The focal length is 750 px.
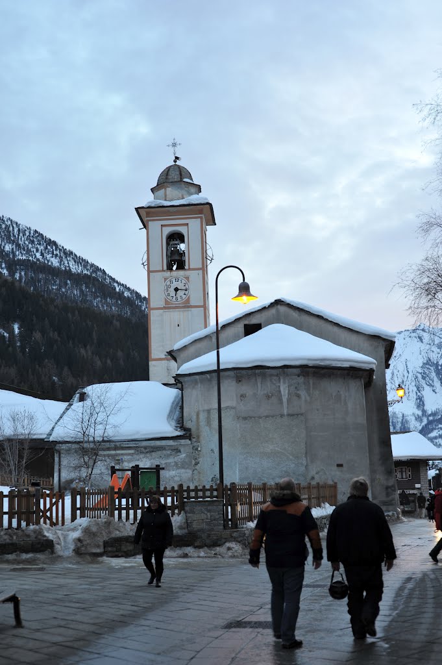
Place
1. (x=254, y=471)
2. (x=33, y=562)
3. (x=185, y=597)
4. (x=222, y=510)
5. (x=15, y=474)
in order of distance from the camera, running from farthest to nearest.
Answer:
(x=15, y=474) > (x=254, y=471) > (x=222, y=510) > (x=33, y=562) > (x=185, y=597)

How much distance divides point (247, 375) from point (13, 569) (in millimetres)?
15473

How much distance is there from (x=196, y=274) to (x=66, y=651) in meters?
43.6

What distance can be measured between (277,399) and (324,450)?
2554 millimetres

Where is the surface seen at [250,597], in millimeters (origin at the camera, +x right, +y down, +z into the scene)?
(430, 3808, 10852)

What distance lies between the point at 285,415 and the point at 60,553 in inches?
516

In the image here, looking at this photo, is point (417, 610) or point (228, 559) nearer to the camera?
point (417, 610)

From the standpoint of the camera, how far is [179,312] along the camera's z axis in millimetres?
49812

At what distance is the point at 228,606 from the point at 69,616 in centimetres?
222

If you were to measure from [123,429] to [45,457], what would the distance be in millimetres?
13000

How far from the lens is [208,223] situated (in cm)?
5328

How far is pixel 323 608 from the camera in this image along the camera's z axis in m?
9.55

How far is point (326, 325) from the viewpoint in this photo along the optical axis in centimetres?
3356

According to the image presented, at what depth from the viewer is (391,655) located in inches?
251

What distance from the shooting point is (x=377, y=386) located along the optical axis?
1310 inches

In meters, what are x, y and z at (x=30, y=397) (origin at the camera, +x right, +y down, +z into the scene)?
(-13.40, 4.53, 52.91)

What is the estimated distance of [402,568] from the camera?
13414mm

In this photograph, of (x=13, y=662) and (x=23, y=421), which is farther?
(x=23, y=421)

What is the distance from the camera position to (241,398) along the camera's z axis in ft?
92.3

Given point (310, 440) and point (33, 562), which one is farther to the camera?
point (310, 440)

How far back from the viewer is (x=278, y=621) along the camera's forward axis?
7348 mm

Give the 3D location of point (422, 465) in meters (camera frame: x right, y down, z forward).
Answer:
(16.34, 10.83, 61.22)

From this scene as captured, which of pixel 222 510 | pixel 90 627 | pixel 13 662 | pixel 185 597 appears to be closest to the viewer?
pixel 13 662
